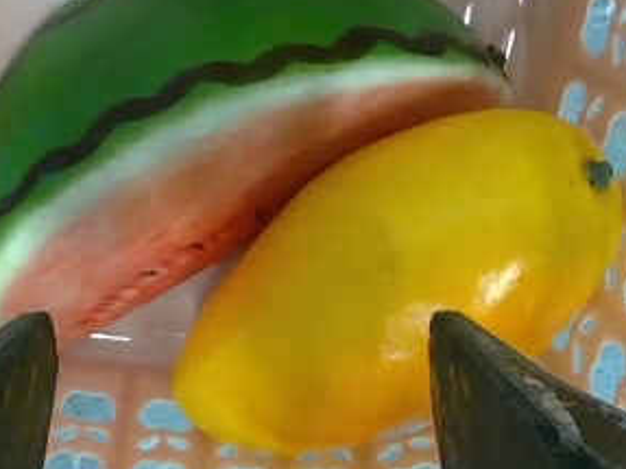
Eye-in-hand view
Input: Range to pixel column 88, row 317? Answer in a sentence.
Output: It's 22.6 cm away.
Input: Distance between pixel column 406, row 319 and pixel column 496, row 230 please
Tell me briefly.
Output: Estimated: 2.6 cm.
Input: Roughly how far is pixel column 502, row 330 from pixel column 3, row 206 in the actual scene? Tell me briefly.
Output: Roughly 11.0 cm.
